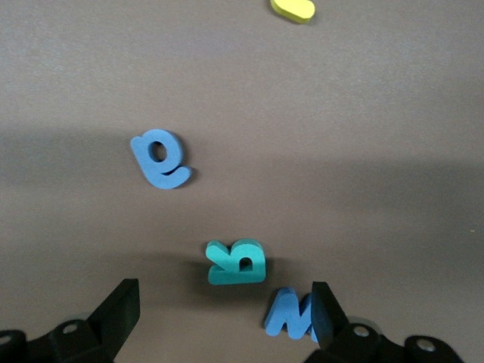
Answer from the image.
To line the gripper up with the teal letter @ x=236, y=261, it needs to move 0.6 centimetres right.
